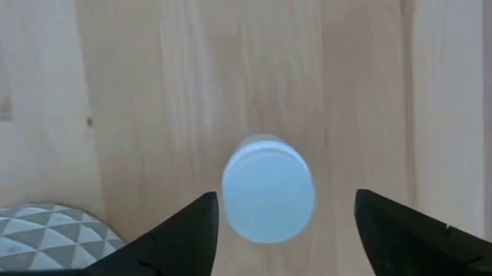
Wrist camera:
I need to point straight at the standing pill bottle. How much left/right, how much up/down?
Answer: 0.2 inches to the left, 0.1 inches up.
